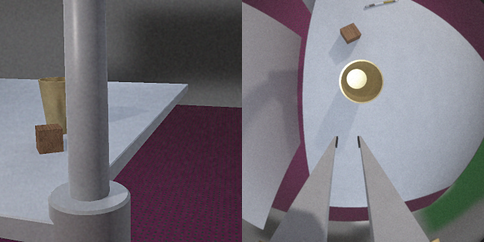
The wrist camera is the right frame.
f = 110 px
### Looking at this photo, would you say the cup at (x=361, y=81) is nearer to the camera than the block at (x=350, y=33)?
nope

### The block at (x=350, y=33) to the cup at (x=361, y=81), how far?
Best guess: 14.0cm.

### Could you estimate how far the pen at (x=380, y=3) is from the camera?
Roughly 20.2cm from the viewpoint.

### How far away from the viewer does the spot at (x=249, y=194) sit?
It's 26.7cm away.

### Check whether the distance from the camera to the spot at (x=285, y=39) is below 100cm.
yep

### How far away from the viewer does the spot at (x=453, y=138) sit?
That's 49.6cm.

